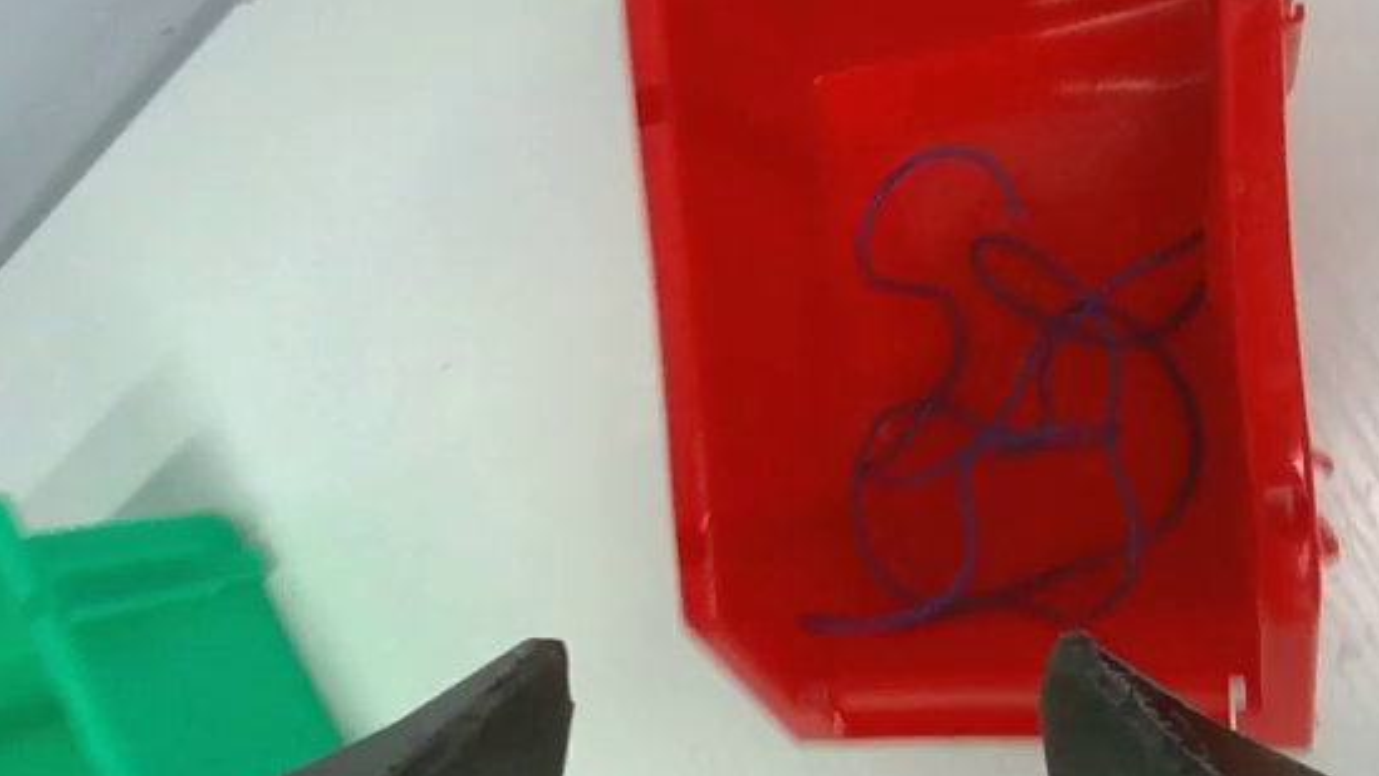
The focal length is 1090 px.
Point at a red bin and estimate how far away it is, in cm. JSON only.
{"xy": [1046, 46], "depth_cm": 25.5}
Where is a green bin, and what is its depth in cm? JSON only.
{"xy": [71, 694], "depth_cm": 30.5}
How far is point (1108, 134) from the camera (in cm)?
25.3
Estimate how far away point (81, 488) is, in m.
0.405
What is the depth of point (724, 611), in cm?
22.7
